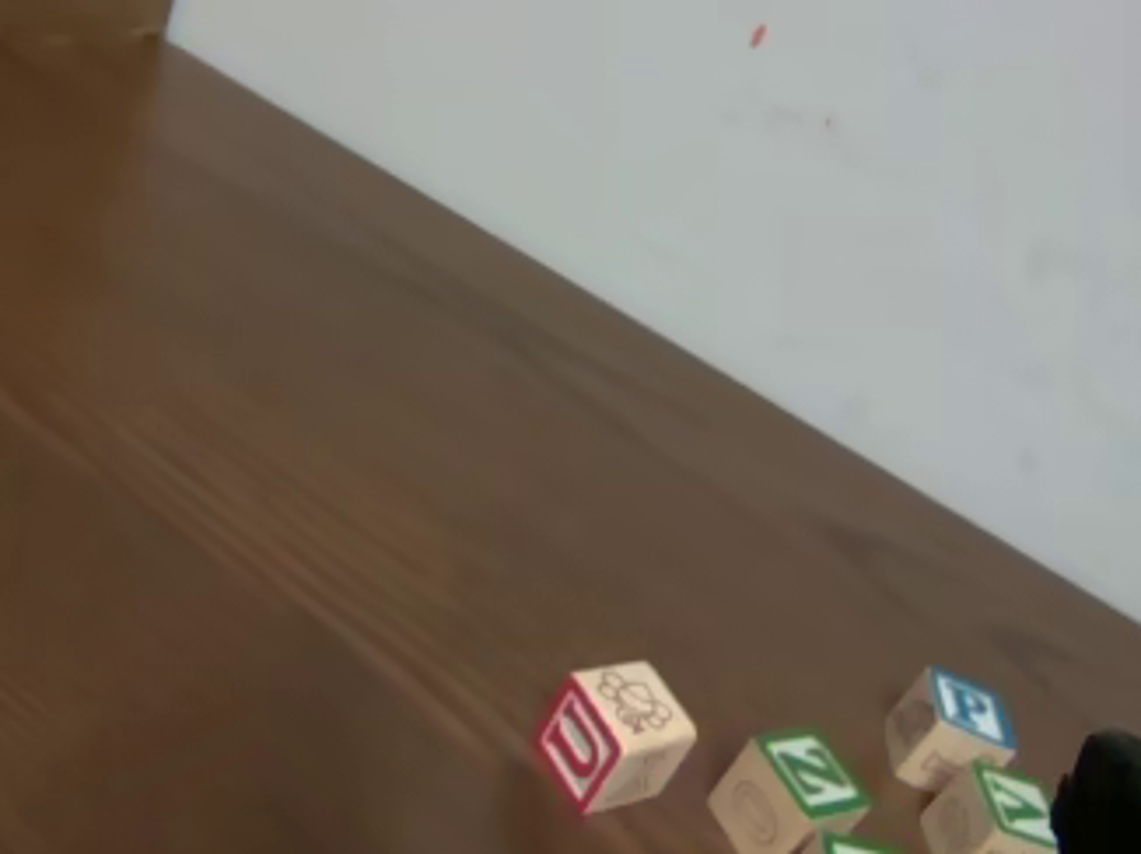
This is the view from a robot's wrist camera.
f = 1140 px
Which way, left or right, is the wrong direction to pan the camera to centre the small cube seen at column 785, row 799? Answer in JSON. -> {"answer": "left"}
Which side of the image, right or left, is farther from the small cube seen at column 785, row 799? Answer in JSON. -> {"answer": "left"}
